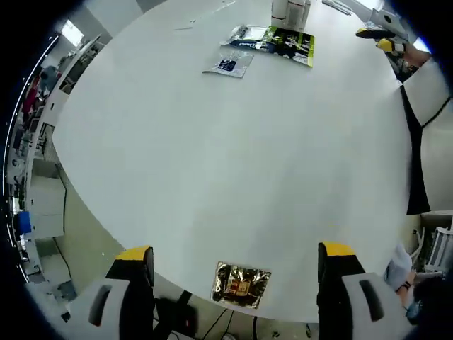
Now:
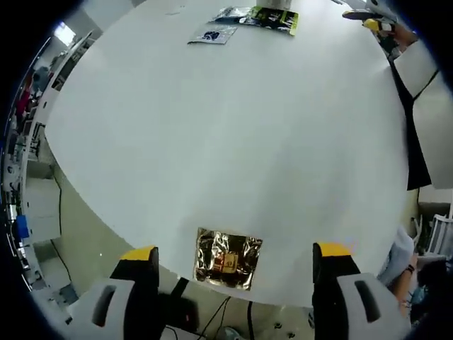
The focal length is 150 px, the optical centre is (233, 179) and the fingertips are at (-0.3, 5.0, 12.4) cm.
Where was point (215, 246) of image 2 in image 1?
[232, 277]
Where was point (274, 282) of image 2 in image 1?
[278, 302]
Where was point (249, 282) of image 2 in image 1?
[257, 302]
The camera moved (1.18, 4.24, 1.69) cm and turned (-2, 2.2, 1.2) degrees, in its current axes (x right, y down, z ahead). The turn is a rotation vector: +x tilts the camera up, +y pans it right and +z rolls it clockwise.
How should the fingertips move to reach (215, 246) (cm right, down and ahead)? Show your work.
Match in image 1: (232, 277)
Lens distortion: too large to triangulate
Depth by eye ~ 13.6 cm
Right of the camera ~ -1.7 cm
Down from the camera ~ 6.6 cm
Offset = (right, down, depth) - fingertips = (-1.7, 6.6, 13.6) - (-0.3, 5.0, 12.4) = (-1.4, 1.6, 1.2) cm
Would the fingertips close on that exact spot? maybe
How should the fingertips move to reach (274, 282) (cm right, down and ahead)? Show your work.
Match in image 1: (278, 302)
Lens distortion: too large to triangulate
Depth by eye ~ 13.2 cm
Right of the camera ~ 4.6 cm
Down from the camera ~ 11.4 cm
Offset = (right, down, depth) - fingertips = (4.6, 11.4, 13.2) - (-0.3, 5.0, 12.4) = (4.9, 6.4, 0.8) cm
Would the fingertips close on that exact spot? no
